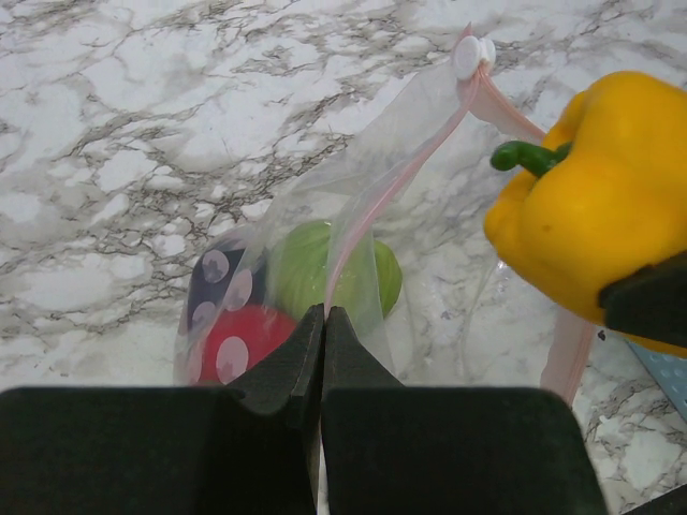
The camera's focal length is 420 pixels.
Is the surface at <464, 300> in front of the surface at <625, 277>, as seen from the camera? Yes or no?
Answer:
No.
Taking depth into account, what's the distance between the surface at <78, 371> and the surface at <406, 16> in metres?
Answer:
0.514 m.
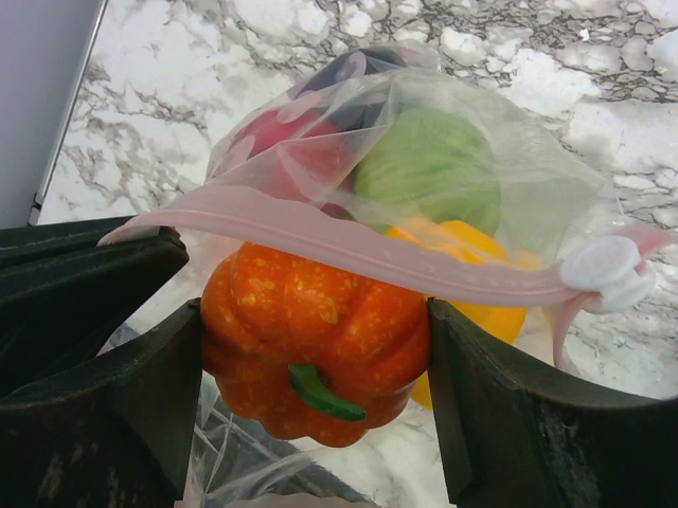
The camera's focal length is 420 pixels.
Is the surface at <309, 410> in front of the surface at <45, 211>, as seen from the camera? Yes or no?
Answer:
Yes.
Taking depth into account, what's the distance between the surface at <309, 410> and the surface at <45, 211> in metres?
Answer:
0.504 m.
